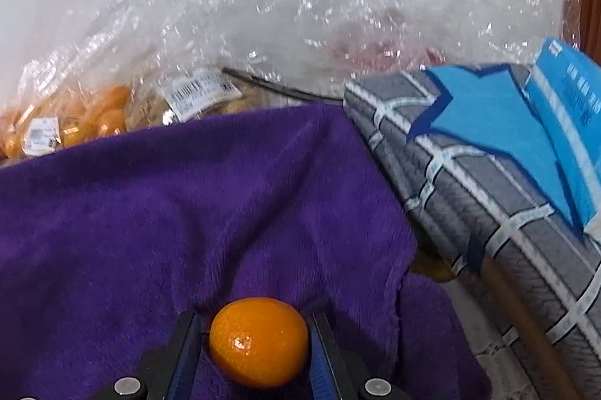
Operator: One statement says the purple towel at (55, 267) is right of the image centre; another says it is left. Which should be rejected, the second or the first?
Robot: the first
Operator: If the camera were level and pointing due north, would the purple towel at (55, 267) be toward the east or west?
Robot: west
